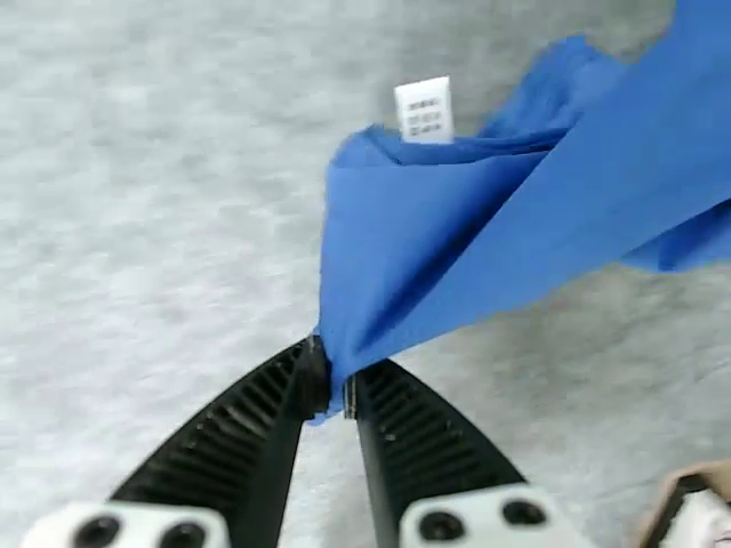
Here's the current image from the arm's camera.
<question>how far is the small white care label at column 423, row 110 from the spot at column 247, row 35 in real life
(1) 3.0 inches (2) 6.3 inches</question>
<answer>(1) 3.0 inches</answer>
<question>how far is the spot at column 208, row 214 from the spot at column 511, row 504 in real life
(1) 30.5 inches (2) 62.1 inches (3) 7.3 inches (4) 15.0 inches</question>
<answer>(3) 7.3 inches</answer>
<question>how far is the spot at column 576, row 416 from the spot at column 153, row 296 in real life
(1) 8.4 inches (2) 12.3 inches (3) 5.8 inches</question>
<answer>(1) 8.4 inches</answer>
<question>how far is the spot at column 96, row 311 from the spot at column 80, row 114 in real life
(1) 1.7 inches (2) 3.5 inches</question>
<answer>(2) 3.5 inches</answer>
